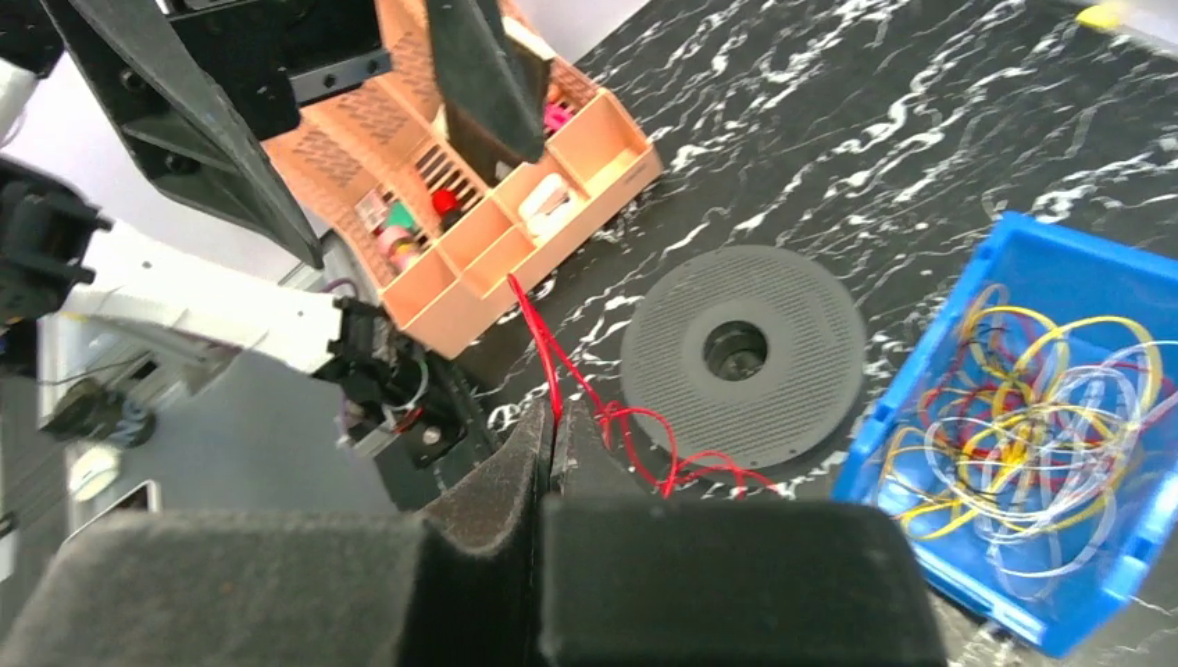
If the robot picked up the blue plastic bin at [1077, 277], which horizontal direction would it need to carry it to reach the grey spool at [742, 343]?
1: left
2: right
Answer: 1
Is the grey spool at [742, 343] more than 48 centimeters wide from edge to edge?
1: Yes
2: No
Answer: 2
